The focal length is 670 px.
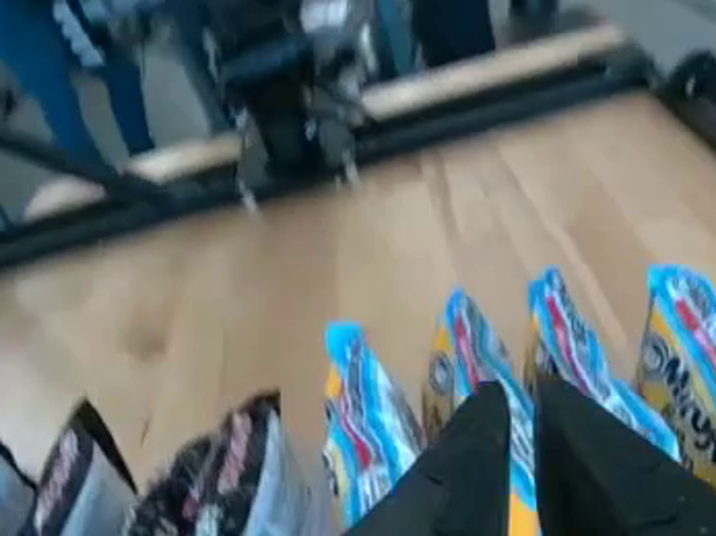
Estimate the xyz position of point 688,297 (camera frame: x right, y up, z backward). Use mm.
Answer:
(146, -13, -279)

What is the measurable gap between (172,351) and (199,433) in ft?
0.330

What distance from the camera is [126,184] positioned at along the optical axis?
0.696m

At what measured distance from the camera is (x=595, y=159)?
58.4 cm

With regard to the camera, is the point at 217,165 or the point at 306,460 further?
the point at 217,165

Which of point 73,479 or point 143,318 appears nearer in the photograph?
point 73,479

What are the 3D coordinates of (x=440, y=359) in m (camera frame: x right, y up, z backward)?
(0.040, -0.044, -0.320)

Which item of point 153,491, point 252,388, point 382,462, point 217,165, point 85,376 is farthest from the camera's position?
point 217,165

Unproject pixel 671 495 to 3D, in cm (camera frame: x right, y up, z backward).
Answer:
(3.1, -2.3, -6.3)

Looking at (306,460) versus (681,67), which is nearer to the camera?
(306,460)

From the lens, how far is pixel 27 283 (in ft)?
2.319

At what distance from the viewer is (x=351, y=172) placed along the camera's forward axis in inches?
26.62

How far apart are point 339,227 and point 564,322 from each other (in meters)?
0.352

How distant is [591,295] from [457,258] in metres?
0.117

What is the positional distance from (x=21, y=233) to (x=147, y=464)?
413mm

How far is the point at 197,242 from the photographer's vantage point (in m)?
0.670

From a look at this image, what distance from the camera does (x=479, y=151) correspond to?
0.652 meters

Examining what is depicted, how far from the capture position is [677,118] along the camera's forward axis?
23.46 inches

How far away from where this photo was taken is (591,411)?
88 mm

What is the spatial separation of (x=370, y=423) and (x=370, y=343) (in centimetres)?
20.7

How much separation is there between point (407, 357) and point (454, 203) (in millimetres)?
188

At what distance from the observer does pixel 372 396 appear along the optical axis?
28.6cm

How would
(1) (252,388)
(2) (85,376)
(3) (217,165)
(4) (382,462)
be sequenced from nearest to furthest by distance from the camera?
(4) (382,462) < (1) (252,388) < (2) (85,376) < (3) (217,165)
